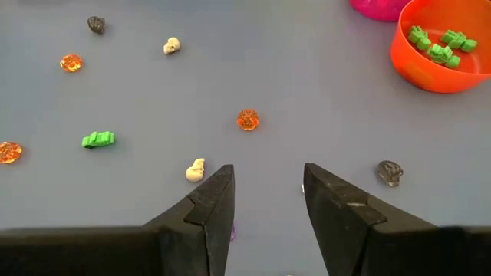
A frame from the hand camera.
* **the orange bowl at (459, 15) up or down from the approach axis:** Up.
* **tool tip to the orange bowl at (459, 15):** 34 centimeters.
